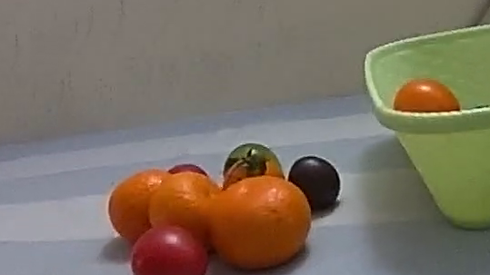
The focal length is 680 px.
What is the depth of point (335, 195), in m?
0.312
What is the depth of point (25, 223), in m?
0.397
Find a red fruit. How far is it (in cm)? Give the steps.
Position in the image: (171, 260)
Opposite edges: (130, 261), (207, 261)
Span in pixels = 207 - 130 = 77 px
Real span: about 3.1 cm
Depth = focal length * real span / span in pixels = 680 * 3.1 / 77 = 27.4 cm
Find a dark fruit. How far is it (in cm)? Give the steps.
Position in the image: (322, 178)
Opposite edges: (300, 158), (334, 203)
Span in pixels = sqrt((334 - 300)^2 + (203 - 158)^2) = 56 px
Real span: about 2.6 cm
Depth = focal length * real span / span in pixels = 680 * 2.6 / 56 = 31.6 cm
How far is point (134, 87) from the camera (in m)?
0.587
